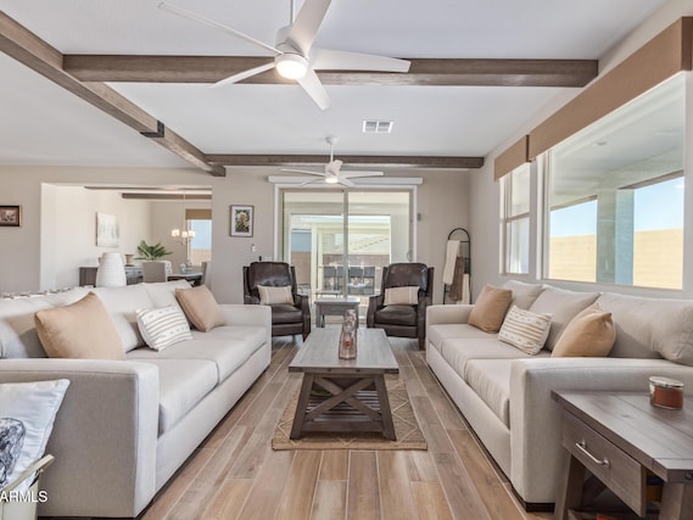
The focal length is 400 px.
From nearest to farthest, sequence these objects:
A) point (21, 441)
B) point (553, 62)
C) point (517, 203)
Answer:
point (21, 441)
point (553, 62)
point (517, 203)

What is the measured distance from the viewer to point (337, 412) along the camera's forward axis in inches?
105

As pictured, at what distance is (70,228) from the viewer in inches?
295

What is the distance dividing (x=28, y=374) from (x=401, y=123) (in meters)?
3.85

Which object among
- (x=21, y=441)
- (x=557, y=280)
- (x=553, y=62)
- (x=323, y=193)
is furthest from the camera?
(x=323, y=193)

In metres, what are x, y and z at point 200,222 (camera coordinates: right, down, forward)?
(-4.00, -1.03, 10.97)

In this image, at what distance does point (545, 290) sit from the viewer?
317 cm

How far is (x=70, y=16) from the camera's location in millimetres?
2486

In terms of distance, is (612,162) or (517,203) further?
(517,203)

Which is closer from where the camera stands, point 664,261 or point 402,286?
point 664,261

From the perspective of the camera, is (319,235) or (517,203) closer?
(517,203)

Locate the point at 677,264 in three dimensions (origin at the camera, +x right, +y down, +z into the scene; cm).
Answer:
(190, 3, 226)

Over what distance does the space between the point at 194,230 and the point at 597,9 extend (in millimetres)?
10315

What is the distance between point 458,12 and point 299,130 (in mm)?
2617

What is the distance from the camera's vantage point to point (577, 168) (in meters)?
3.52

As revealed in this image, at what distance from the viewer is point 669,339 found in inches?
70.3

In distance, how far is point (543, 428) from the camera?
168 centimetres

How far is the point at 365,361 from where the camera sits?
8.06 ft

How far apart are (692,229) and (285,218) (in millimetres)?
5601

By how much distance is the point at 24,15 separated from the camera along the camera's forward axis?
248 centimetres

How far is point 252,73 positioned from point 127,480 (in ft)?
7.31

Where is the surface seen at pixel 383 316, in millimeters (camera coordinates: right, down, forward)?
(441, 675, 4804)

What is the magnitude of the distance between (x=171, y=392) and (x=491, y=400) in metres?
1.61
